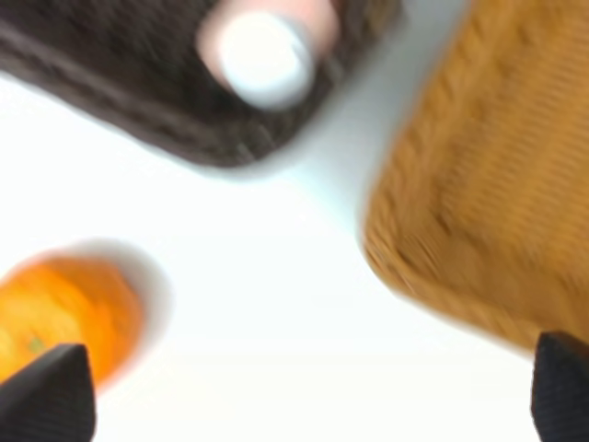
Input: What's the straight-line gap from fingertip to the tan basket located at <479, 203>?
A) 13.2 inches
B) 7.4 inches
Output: B
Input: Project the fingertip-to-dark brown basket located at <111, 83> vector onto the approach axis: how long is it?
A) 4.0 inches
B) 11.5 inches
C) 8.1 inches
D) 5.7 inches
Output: A
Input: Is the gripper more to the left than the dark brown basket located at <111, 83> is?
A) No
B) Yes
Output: A
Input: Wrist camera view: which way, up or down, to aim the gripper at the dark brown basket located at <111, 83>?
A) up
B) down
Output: A
